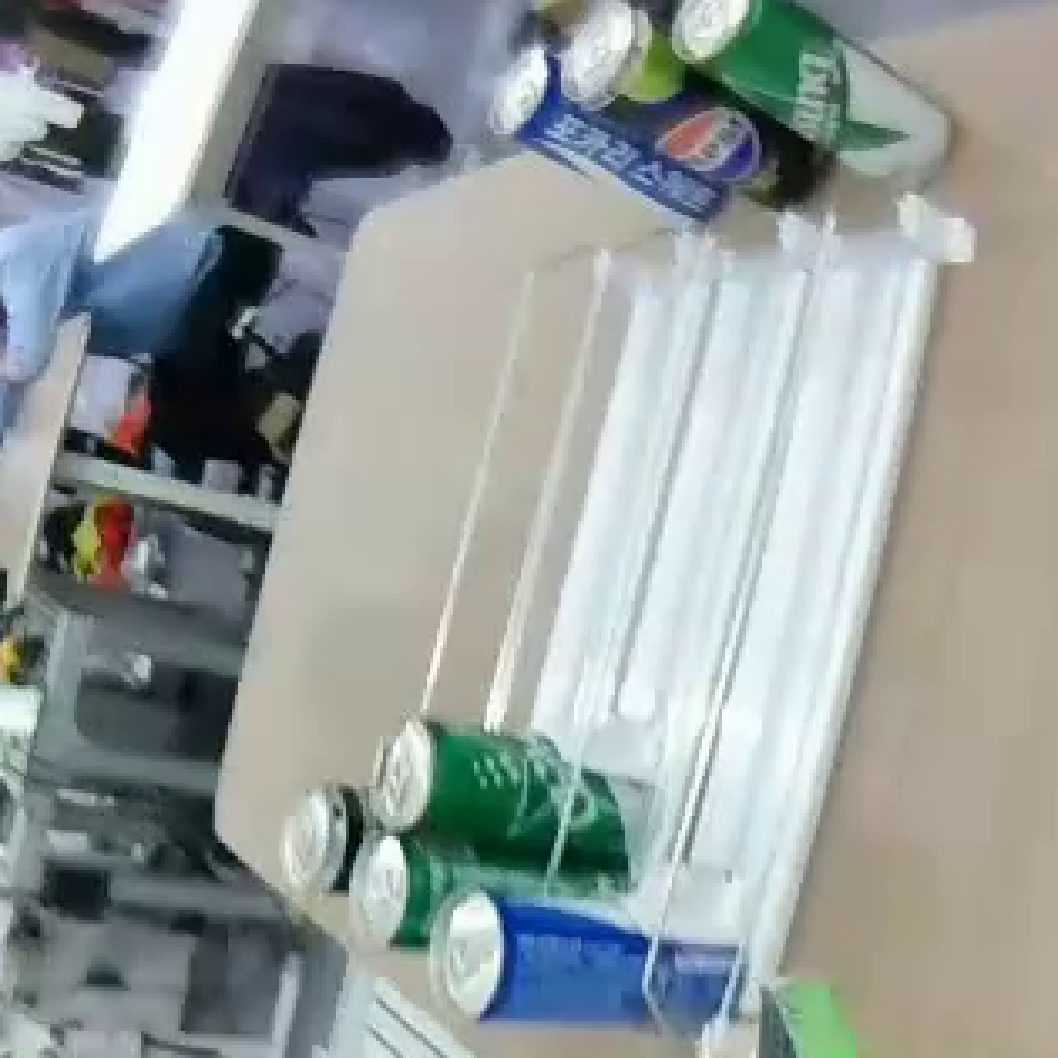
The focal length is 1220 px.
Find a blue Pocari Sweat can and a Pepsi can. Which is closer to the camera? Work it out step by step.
Blue Pocari Sweat can: at (512, 958), depth ≈ 45.6 cm
Pepsi can: at (623, 68), depth ≈ 50.4 cm
Depths: 45.6 < 50.4
Answer: blue Pocari Sweat can
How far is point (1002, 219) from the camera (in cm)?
47.6
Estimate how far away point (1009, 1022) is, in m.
0.420
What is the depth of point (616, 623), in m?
0.649
